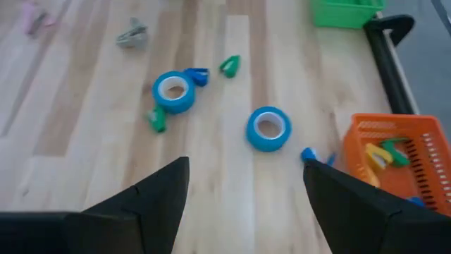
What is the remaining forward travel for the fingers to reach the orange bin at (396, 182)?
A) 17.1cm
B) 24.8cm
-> A
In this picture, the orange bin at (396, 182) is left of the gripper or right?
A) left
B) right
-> B
